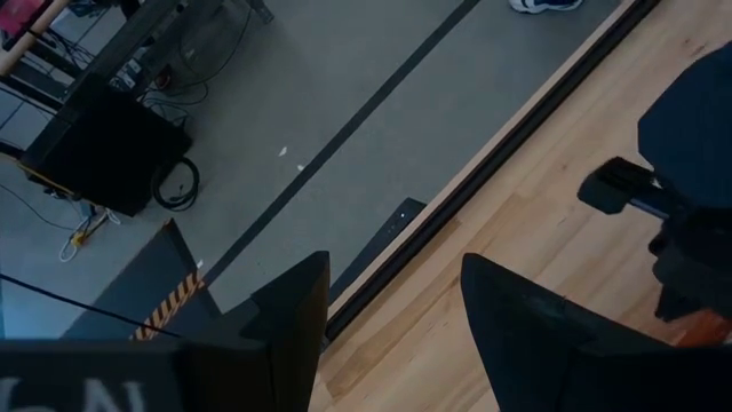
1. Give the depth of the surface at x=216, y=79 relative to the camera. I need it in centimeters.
About 257.5 cm.
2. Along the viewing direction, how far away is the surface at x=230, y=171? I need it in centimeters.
It's about 215.9 cm away.
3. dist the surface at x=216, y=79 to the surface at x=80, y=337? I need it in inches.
~72.6 in
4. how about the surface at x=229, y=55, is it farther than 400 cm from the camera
No.
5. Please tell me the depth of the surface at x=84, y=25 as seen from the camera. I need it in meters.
2.794 m from the camera.
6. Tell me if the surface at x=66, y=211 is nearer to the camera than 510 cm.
Yes.
